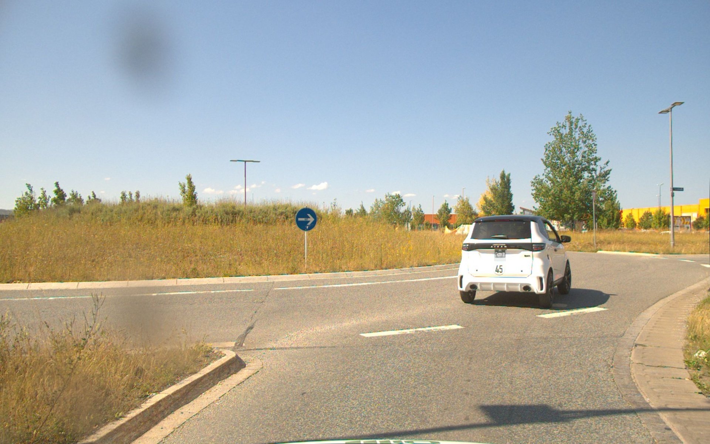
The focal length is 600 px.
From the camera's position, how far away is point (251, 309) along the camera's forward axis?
962cm

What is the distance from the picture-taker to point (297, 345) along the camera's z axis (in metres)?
7.06

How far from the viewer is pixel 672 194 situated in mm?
29777

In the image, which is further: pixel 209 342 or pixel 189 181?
pixel 189 181

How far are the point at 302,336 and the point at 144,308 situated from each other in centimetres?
367

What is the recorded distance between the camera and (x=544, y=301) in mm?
9405

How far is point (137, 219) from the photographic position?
66.3 feet

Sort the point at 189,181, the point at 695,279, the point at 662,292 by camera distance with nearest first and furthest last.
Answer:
1. the point at 662,292
2. the point at 695,279
3. the point at 189,181

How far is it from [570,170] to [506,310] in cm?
4597

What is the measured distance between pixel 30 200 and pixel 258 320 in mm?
62030

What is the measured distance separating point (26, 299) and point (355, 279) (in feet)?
22.2

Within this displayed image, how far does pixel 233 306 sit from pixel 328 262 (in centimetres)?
536

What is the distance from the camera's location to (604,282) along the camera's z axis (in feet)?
43.7

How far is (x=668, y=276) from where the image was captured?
14.6 meters

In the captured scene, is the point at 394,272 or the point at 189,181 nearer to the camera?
the point at 394,272

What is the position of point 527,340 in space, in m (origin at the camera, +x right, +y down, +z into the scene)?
(2.02, 1.41, 7.25)

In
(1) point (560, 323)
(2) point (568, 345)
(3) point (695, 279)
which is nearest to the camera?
(2) point (568, 345)

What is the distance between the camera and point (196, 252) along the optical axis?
661 inches

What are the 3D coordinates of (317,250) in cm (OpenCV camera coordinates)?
(-123, 87, 1703)

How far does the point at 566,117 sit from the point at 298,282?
45927mm

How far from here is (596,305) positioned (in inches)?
391

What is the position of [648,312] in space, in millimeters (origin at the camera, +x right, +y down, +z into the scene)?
(4403, 1373, 9137)

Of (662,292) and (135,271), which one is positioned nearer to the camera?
(662,292)
